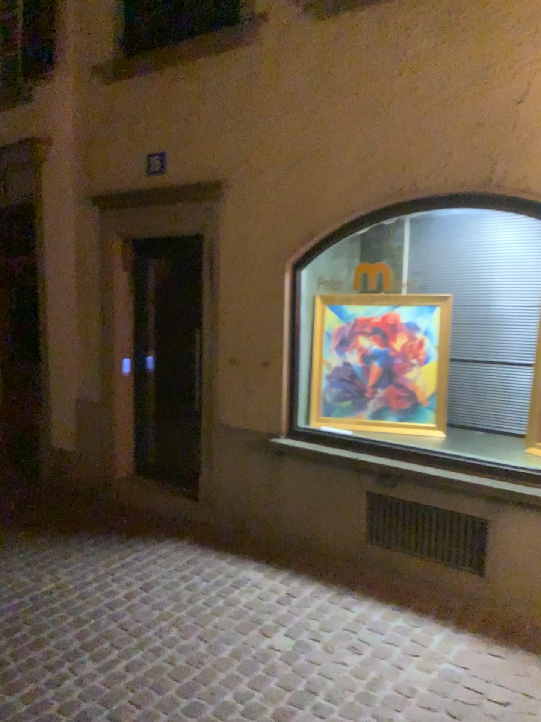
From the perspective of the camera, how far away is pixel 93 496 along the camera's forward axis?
481 centimetres

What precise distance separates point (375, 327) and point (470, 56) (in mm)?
1671

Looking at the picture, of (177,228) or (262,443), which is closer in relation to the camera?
(262,443)

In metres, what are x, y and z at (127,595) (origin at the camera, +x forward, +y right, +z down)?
(3.30, -0.78, 1.32)

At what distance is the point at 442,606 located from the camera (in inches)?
122

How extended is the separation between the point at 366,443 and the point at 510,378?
1.07 m

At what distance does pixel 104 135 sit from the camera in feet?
15.7

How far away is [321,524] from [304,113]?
8.24 feet

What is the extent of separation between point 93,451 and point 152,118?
2620 millimetres

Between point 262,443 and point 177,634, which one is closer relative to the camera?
point 177,634

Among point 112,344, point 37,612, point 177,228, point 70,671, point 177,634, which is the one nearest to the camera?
point 70,671

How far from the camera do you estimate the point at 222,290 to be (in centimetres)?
409

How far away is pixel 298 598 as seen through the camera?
3.22 m

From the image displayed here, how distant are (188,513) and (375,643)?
191 cm

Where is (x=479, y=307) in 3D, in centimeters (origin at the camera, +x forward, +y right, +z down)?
(403, 139, -30)

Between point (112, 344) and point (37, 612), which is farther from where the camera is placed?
point (112, 344)

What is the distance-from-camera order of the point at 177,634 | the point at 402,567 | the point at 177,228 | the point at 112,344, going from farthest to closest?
1. the point at 112,344
2. the point at 177,228
3. the point at 402,567
4. the point at 177,634

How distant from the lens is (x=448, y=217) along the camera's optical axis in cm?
407

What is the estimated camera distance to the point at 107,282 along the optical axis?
4.80m

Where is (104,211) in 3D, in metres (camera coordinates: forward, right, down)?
(4.78, -1.30, -1.12)

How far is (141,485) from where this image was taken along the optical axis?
193 inches

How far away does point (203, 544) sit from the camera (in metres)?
4.00

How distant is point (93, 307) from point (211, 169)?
62.2 inches
